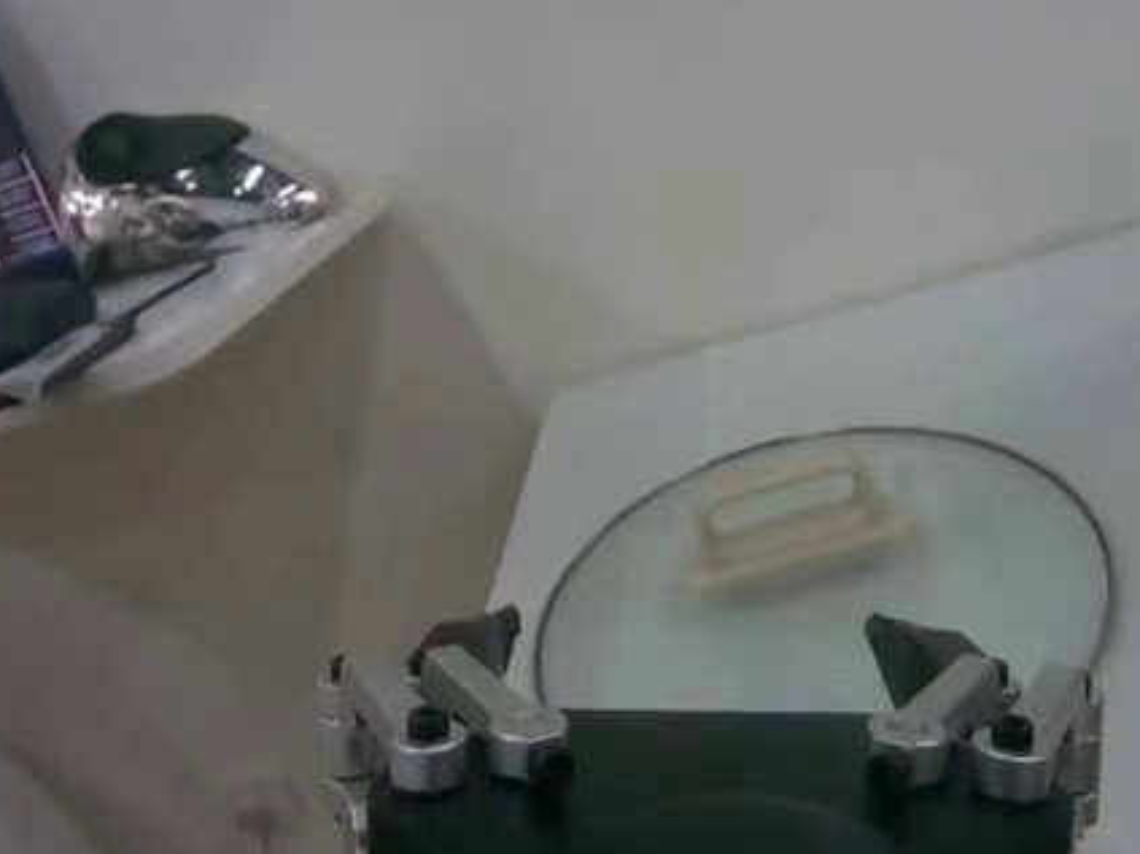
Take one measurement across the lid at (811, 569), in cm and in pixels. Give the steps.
True span ≈ 28.2 cm
Opposite edges: (567, 569), (1109, 569)
Apparent span = 1109 − 567 = 542 px
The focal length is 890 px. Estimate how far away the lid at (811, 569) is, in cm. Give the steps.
Distance = focal length × true span / apparent span = 890 × 28.2 / 542 = 46.3 cm
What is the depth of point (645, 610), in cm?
46.5
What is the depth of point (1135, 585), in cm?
38.2
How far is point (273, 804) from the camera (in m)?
1.034
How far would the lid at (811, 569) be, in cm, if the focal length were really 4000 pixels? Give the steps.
Distance = focal length × true span / apparent span = 4000 × 28.2 / 542 = 208.1 cm
